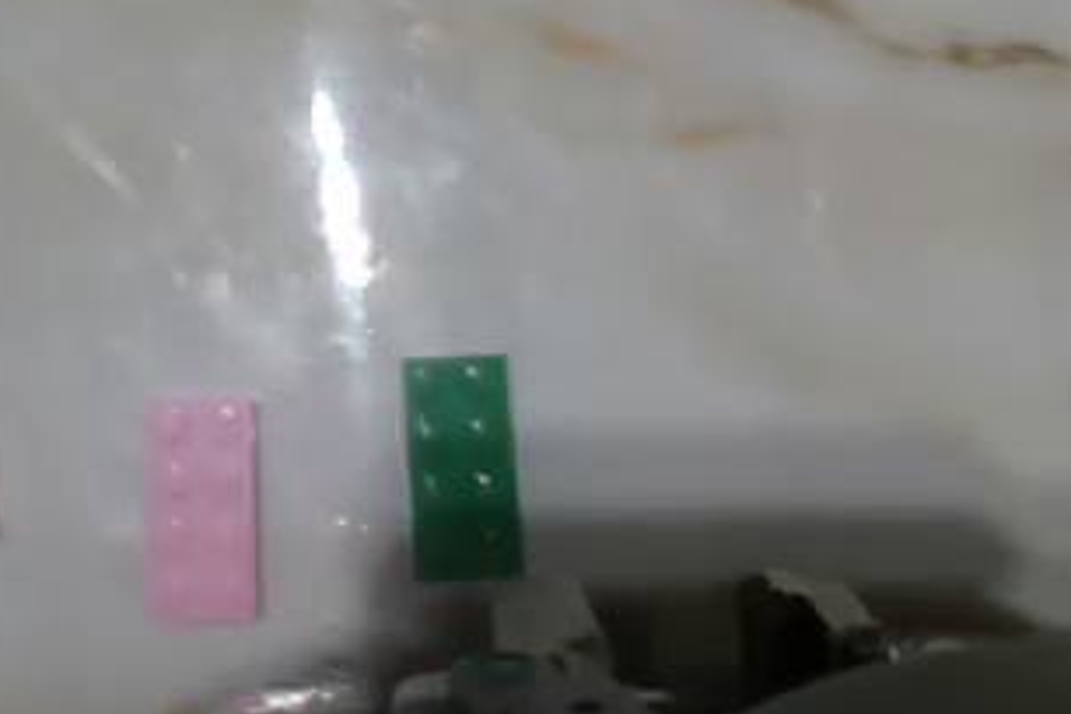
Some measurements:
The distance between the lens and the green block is 9 inches.
